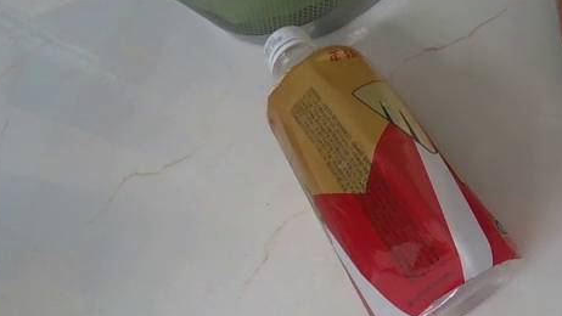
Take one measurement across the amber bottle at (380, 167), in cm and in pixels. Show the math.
True size ~ 6.1 cm
Edges: (314, 210), (429, 137)
Size in the image = sqrt((429 - 314)**2 + (210 - 137)**2) = 136 px
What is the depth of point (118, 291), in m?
0.35
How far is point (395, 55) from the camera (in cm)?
28.5
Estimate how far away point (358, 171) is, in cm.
20.5
